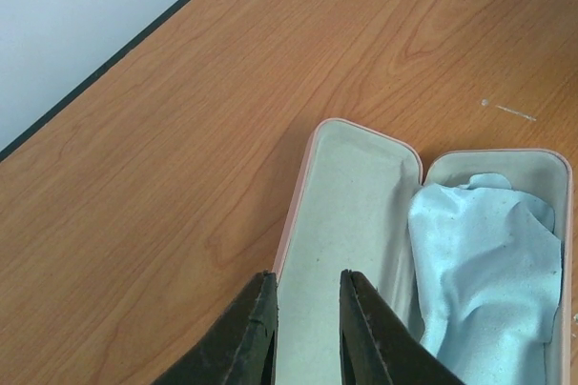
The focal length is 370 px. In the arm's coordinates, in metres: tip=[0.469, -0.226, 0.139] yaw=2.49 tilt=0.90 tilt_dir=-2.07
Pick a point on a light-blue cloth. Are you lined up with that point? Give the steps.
Light-blue cloth: pixel (486, 246)
Going straight down, the gripper lands at: (351, 320)
Offset right in the image ≈ 0.072 m
Offset up in the image ≈ 0.032 m
Image right, in the arm's axes = (cos(yaw), sin(yaw)) = (cos(2.49), sin(2.49)) = (-0.795, 0.606)
Image up, in the arm's axes = (-sin(yaw), cos(yaw)) = (-0.606, -0.795)
Move = offset right × image right + offset up × image up = 0.072 × (-0.795, 0.606) + 0.032 × (-0.606, -0.795) = (-0.077, 0.018) m
New position = tip + move = (0.469, -0.226) + (-0.077, 0.018) = (0.392, -0.208) m
Distance to move = √((-0.077)² + 0.018²) = 0.079 m
Lined up (within 0.02 m)? 0.079 ≥ 0.02, so no
